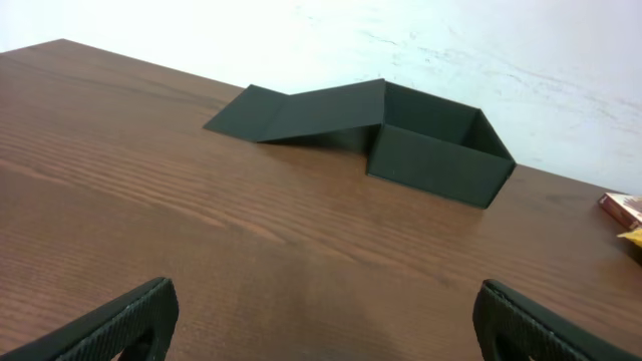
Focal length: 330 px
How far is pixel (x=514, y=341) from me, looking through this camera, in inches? 3.0
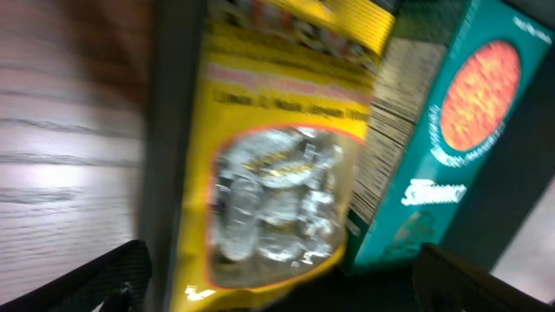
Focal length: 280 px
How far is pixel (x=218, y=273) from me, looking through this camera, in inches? 4.9
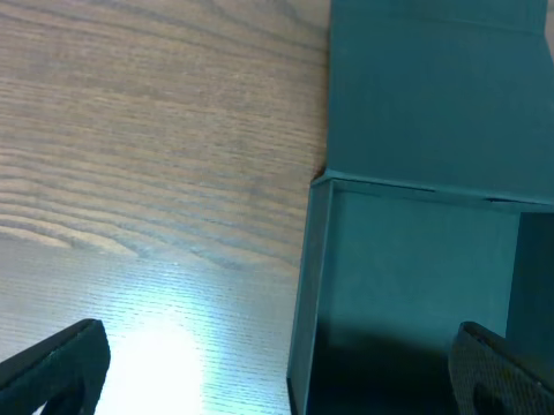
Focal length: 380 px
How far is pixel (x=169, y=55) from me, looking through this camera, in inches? 13.2
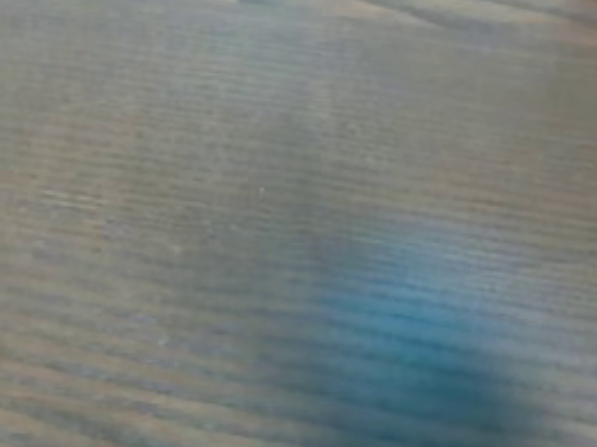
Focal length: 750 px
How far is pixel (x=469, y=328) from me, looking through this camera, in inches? 8.5
